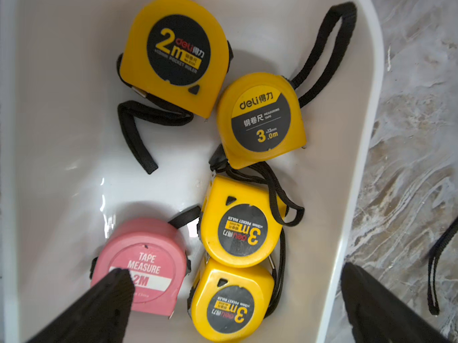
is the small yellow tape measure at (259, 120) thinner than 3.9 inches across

Yes.

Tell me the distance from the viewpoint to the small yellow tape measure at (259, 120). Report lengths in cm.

About 14.3 centimeters from the camera.

